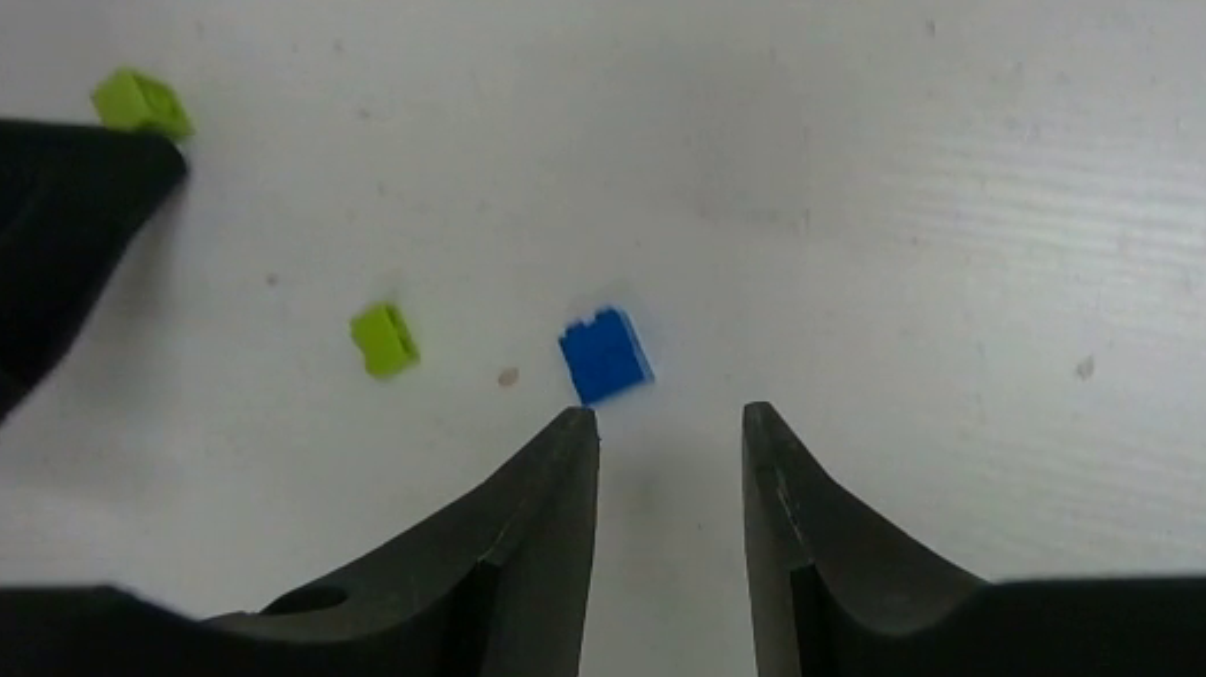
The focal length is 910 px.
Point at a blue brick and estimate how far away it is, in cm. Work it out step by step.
Position in the image: (600, 352)
Opposite edges: (589, 319), (619, 394)
Size in pixels = sqrt((619 - 589)^2 + (394 - 319)^2) = 81 px
Real size: about 1.8 cm
Depth = focal length * real size / size in pixels = 910 * 1.8 / 81 = 20.2 cm
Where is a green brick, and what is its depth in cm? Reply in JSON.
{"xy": [136, 104], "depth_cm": 23.0}
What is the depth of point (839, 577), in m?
0.078
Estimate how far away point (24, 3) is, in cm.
25.7
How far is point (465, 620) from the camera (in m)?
0.070
